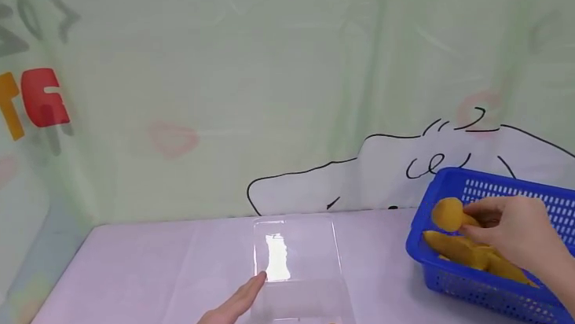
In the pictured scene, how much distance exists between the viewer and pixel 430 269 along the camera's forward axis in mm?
522

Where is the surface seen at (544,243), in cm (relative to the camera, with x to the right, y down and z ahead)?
(25.1, 8.8, 36.4)

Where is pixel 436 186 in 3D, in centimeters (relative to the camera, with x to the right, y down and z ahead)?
(25.1, 4.7, 63.0)

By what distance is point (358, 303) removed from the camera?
53.4 cm

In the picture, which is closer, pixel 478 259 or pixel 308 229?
pixel 478 259

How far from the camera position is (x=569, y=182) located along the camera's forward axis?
2.381 ft

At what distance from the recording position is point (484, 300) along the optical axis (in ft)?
1.661

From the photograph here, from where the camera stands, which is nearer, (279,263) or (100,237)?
(279,263)

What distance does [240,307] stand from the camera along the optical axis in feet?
1.406

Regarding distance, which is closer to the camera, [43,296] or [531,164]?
[43,296]

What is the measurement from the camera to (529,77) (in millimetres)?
619

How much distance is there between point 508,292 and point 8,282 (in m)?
0.653

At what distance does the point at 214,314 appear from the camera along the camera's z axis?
411 millimetres

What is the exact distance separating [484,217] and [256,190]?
0.394 metres

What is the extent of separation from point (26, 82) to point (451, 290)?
69.7 cm

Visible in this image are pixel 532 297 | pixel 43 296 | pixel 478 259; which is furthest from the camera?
pixel 43 296

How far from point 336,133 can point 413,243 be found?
0.224m

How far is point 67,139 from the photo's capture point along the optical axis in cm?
62.4

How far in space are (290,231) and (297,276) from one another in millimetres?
116

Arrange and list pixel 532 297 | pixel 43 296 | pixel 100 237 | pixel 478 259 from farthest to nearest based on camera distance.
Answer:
pixel 100 237 > pixel 43 296 > pixel 478 259 > pixel 532 297

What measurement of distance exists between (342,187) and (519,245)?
0.351m

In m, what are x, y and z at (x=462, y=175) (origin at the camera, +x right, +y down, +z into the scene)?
(0.316, 0.027, 0.673)

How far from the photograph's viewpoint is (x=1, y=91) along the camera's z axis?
0.502 meters
